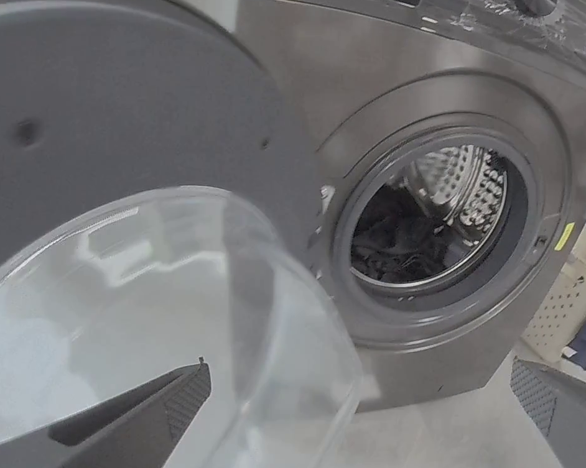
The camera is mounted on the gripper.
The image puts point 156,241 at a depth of 15.3 cm.
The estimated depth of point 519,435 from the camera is 57.7 cm.
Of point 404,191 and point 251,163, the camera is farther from point 404,191.
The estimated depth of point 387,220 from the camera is 68.5 cm.
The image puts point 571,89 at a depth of 28.8 cm.
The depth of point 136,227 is 13.9 cm.
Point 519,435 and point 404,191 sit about 65.5 cm from each other.
